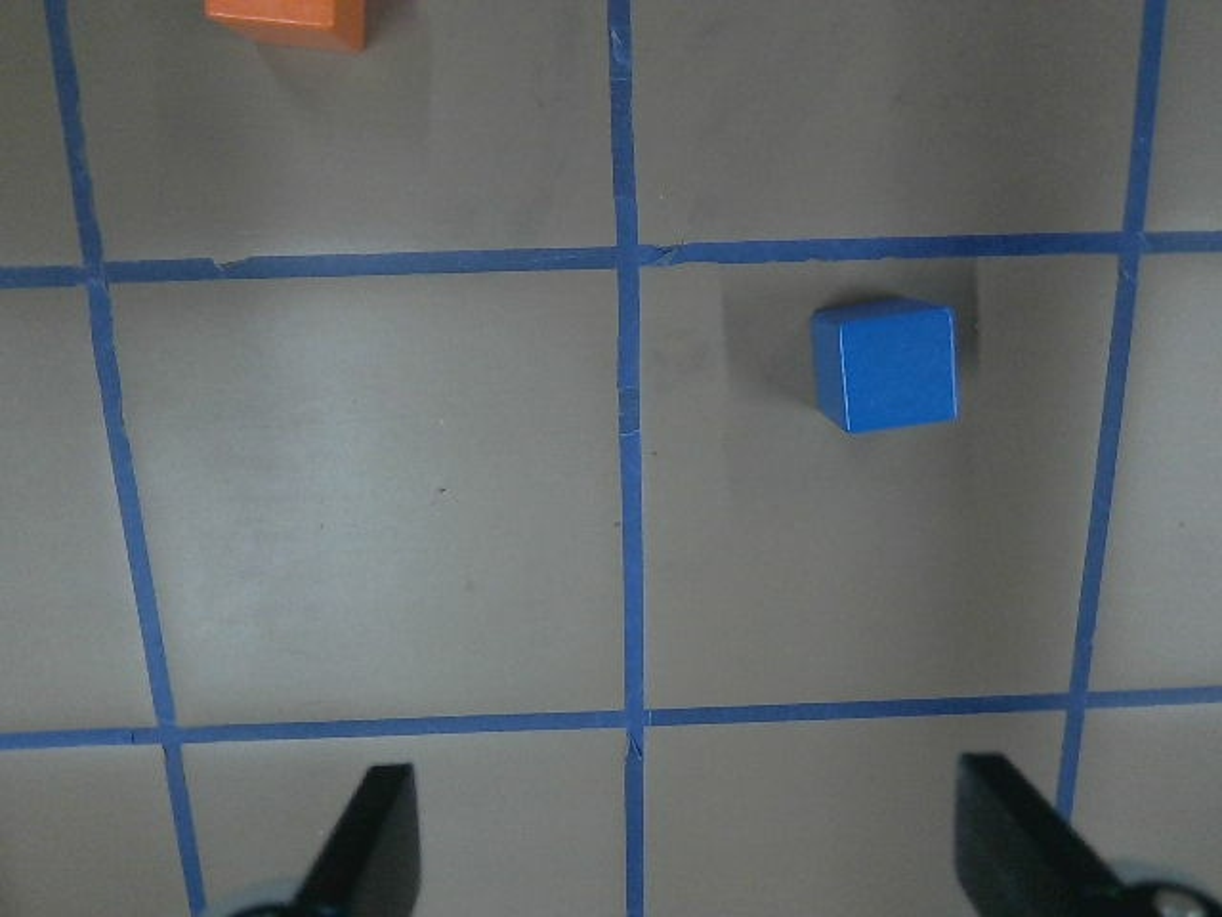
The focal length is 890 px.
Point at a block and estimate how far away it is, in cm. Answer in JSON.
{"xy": [884, 354], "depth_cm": 37.7}
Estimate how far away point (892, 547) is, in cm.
45.3
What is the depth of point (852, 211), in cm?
41.1
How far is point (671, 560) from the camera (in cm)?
45.1
